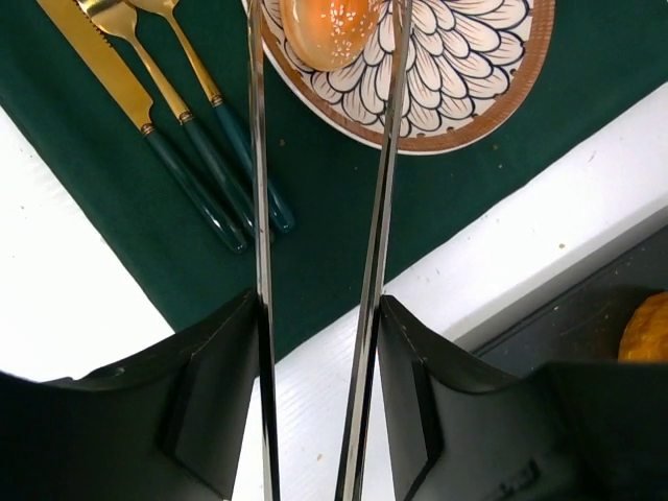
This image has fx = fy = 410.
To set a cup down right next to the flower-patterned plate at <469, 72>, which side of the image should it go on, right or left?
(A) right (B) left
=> (A) right
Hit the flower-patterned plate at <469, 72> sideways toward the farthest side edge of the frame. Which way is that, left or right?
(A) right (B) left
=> (B) left
